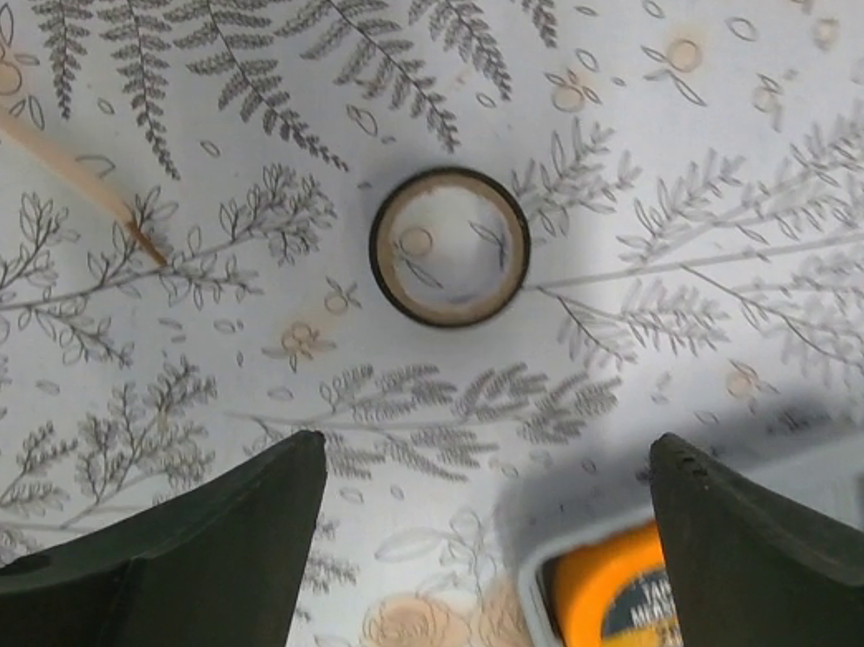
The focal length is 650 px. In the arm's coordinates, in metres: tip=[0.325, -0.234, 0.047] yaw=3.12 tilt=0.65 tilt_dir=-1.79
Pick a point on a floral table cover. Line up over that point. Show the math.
Floral table cover: at (758, 159)
Going straight down, the gripper lands at: (465, 397)
Gap right in the picture ≈ 0.084 m
Gap up in the picture ≈ 0.069 m
Picture right, in the arm's axes = (cos(yaw), sin(yaw)) = (cos(3.12), sin(3.12)) = (-1.000, 0.022)
Picture up, in the arm's axes = (-sin(yaw), cos(yaw)) = (-0.022, -1.000)
Move = gap right × picture right + gap up × picture up = 0.084 × (-1.000, 0.022) + 0.069 × (-0.022, -1.000) = (-0.086, -0.067) m
Target = tip + move = (0.325, -0.234) + (-0.086, -0.067) = (0.239, -0.301) m
Length of the move = √((-0.086)² + (-0.067)²) = 0.109 m
Already lined up (within 0.02 m)? 0.109 ≥ 0.02, so no
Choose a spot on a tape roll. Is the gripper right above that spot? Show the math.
Tape roll: at (451, 234)
Going straight down, the gripper lands at: (465, 397)
Gap right in the picture ≈ -0.004 m
Gap up in the picture ≈ 0.047 m
Picture right, in the arm's axes = (cos(yaw), sin(yaw)) = (cos(3.12), sin(3.12)) = (-1.000, 0.022)
Picture up, in the arm's axes = (-sin(yaw), cos(yaw)) = (-0.022, -1.000)
Move = gap right × picture right + gap up × picture up = -0.004 × (-1.000, 0.022) + 0.047 × (-0.022, -1.000) = (0.003, -0.047) m
Target = tip + move = (0.325, -0.234) + (0.003, -0.047) = (0.328, -0.281) m
Length of the move = √(0.003² + (-0.047)²) = 0.047 m
Lined up (within 0.02 m)? 0.047 ≥ 0.02, so no
